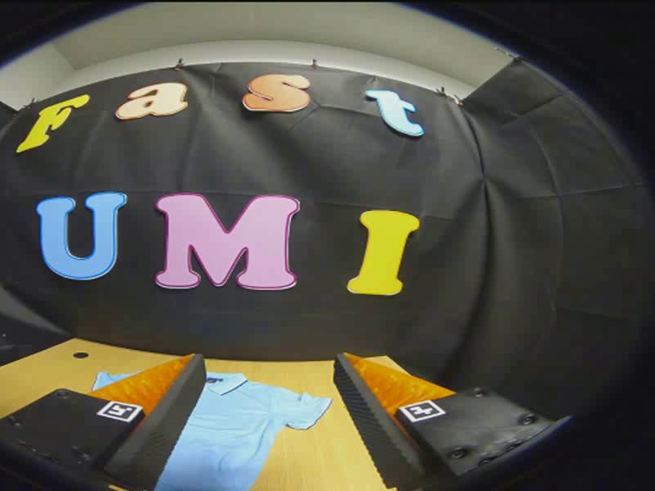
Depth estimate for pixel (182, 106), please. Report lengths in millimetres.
roughly 445 millimetres

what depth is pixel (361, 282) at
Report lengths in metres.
roughly 0.676 metres

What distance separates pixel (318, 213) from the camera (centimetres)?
roughly 60.1 centimetres

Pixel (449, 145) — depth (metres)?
roughly 0.652 metres

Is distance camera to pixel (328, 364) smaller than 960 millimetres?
yes

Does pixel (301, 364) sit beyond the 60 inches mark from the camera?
no

